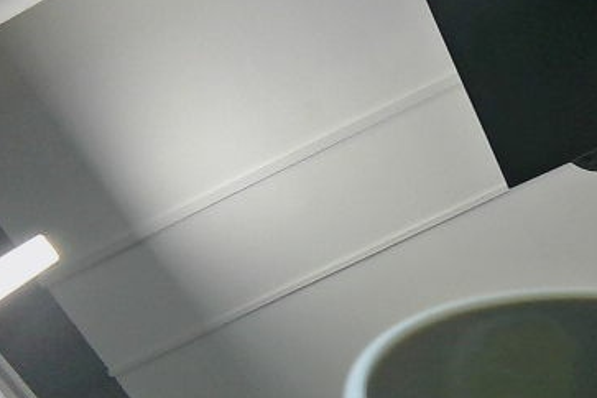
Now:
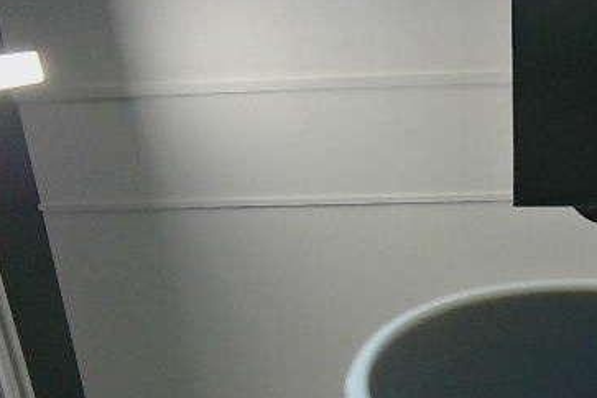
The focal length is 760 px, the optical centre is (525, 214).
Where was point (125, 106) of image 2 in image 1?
[142, 248]
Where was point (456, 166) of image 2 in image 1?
[462, 173]
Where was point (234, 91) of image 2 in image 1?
[232, 193]
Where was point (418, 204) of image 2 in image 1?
[443, 223]
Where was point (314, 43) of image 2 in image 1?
[284, 117]
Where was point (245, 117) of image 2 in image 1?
[253, 212]
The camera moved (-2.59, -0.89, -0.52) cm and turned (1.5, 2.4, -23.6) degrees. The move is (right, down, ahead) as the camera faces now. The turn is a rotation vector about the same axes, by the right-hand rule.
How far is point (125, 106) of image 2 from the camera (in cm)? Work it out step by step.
Match in image 1: (142, 248)
Lens distortion: small
With the camera's turn undone = (142, 248) rotated by (-1.5, -2.4, 23.6) degrees = (117, 102)
Disparity in x = 117 − 125 = -8 px, too small to triangulate
Estimated depth ≈ 280.7 cm
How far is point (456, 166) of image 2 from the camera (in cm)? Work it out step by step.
Match in image 1: (462, 173)
Lens distortion: small
With the camera's turn undone = (462, 173) rotated by (-1.5, -2.4, 23.6) degrees = (449, 164)
Disparity in x = 449 − 456 = -7 px, too small to triangulate
Estimated depth ≈ 275.9 cm
